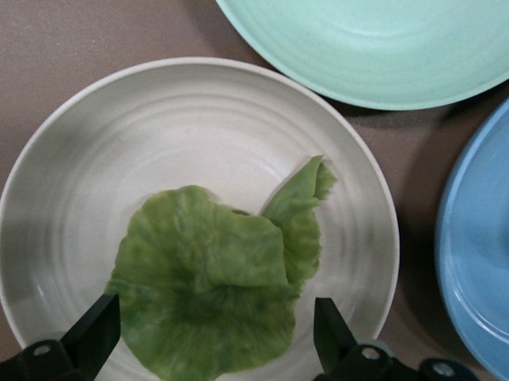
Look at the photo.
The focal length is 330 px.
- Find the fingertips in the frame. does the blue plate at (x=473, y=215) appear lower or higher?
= higher
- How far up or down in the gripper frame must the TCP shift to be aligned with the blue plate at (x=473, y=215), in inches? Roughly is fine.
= up 2
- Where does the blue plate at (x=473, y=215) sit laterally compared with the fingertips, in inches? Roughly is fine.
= right 6
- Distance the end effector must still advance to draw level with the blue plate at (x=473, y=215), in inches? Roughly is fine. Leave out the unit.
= 1
